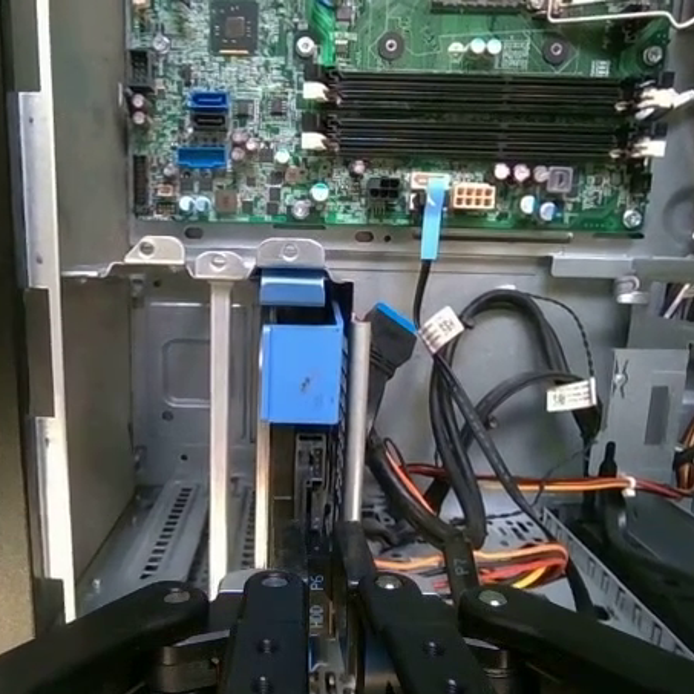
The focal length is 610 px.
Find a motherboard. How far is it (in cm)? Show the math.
Position in the image: (279, 111)
Endpoints: (127, 106), (659, 118)
Apparent size = √((659 − 127)² + (118 − 106)²) = 532 px
Physical size ≈ 24.1 cm
Depth = focal length × physical size / apparent size = 610 × 24.1 / 532 = 27.6 cm
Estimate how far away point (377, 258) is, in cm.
30.5
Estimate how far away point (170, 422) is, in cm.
32.5
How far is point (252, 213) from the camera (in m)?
0.290
